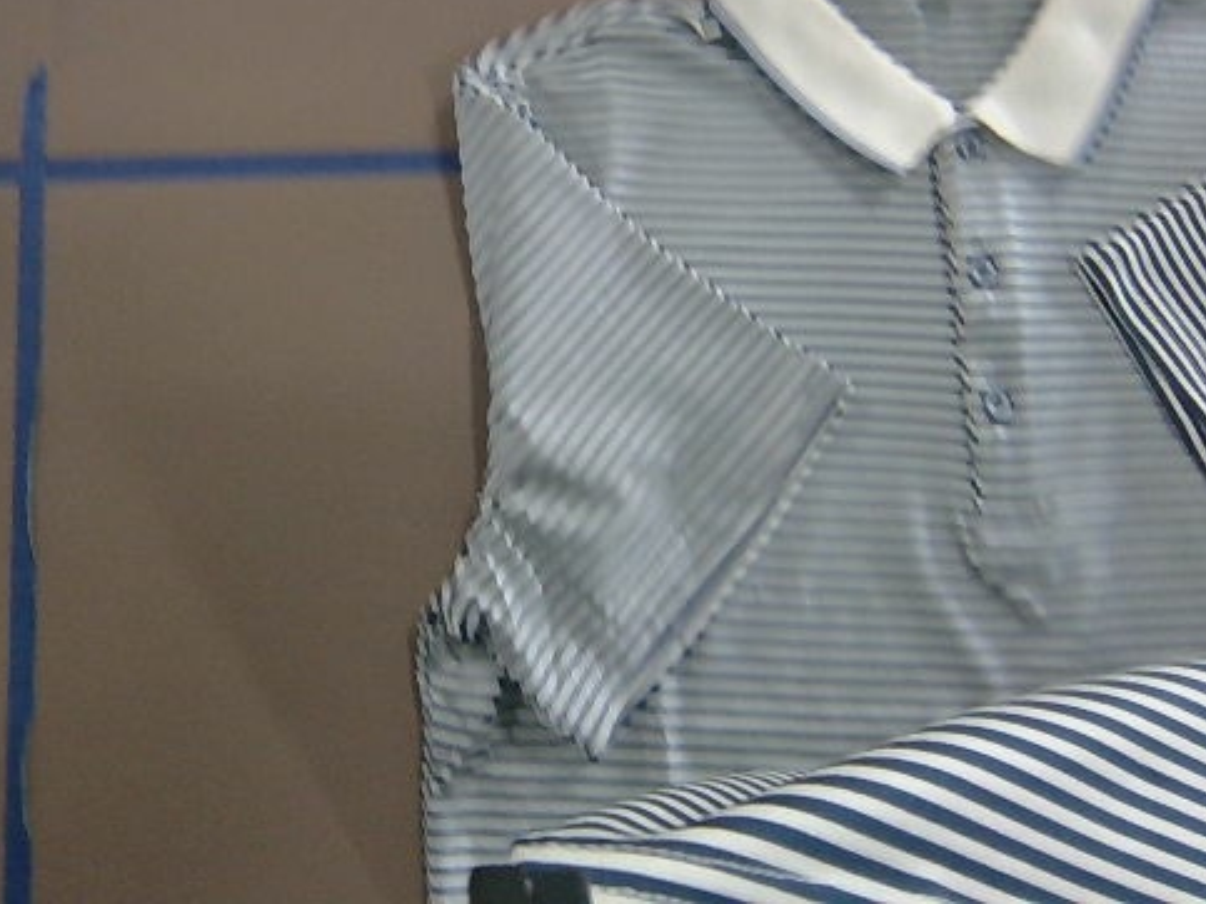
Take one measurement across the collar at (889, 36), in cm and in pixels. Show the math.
Physical size ≈ 17.3 cm
Edge pixels: (749, 52), (1148, 8)
Size in the image = √((1148 - 749)² + (52 - 8)²) = 401 px
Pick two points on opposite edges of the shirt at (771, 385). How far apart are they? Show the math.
Physical size ≈ 26.2 cm
Edge pixels: (490, 385), (1149, 385)
Size in the image = 1149 - 490 = 659 px
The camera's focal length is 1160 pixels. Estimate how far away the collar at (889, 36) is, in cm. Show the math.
Distance from the camera = focal length · physical size / size in the image = 1160 · 17.3 / 401 = 50.0 cm
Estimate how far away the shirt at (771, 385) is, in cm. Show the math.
Distance from the camera = focal length · physical size / size in the image = 1160 · 26.2 / 659 = 46.1 cm
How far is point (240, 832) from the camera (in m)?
0.412
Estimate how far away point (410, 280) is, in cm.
44.9
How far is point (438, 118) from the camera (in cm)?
46.1
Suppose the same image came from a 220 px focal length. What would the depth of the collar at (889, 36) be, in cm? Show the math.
Distance from the camera = focal length · physical size / size in the image = 220 · 17.3 / 401 = 9.5 cm
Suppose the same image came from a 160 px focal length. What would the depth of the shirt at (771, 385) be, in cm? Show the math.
Distance from the camera = focal length · physical size / size in the image = 160 · 26.2 / 659 = 6.4 cm
